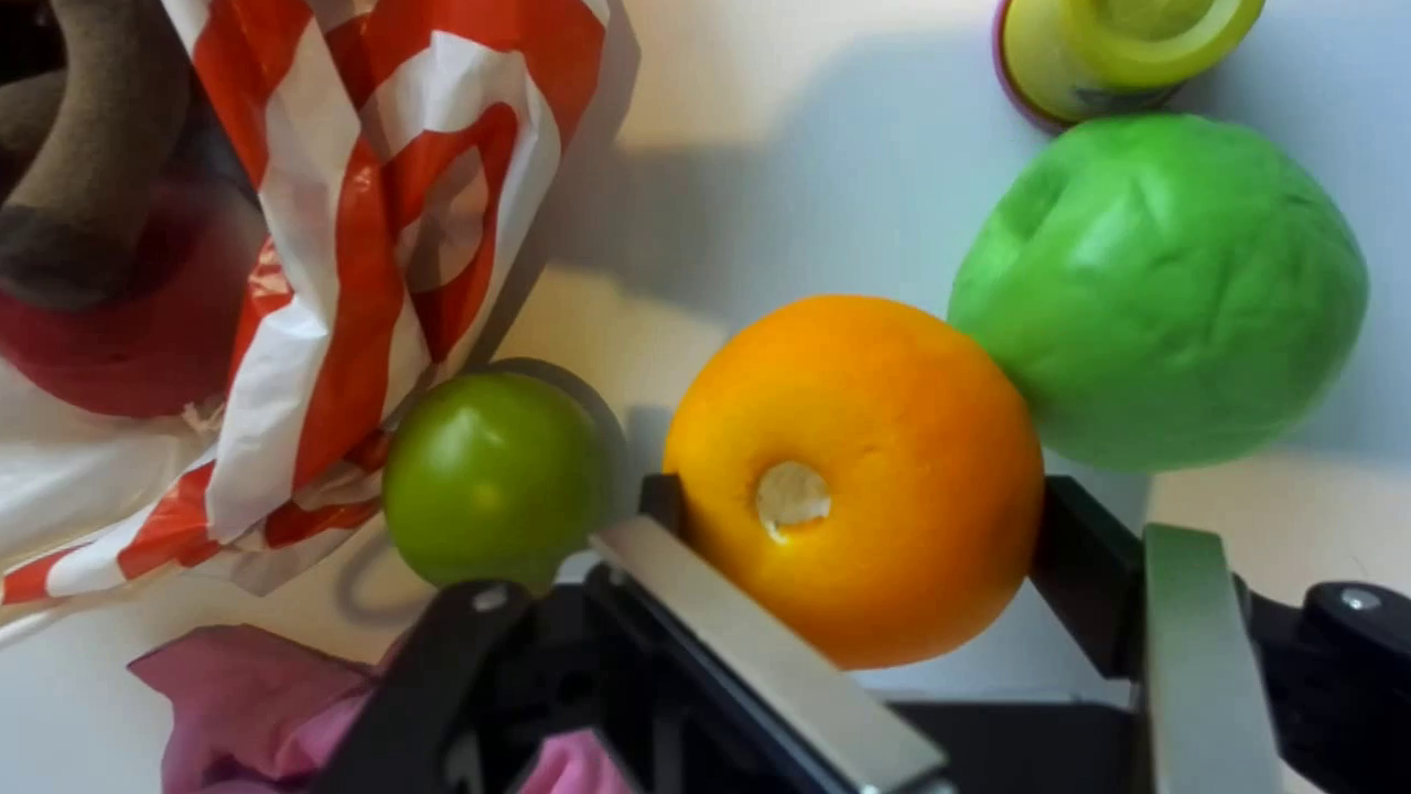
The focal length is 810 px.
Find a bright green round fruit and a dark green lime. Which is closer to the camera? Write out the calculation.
Bright green round fruit: pixel (1156, 299), depth ~ 15.0 cm
Dark green lime: pixel (495, 473), depth ~ 21.9 cm
Compare the depths: 15.0 < 21.9
Closer to the camera: bright green round fruit
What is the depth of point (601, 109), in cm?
24.2
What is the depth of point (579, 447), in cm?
23.1
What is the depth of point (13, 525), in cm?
23.3
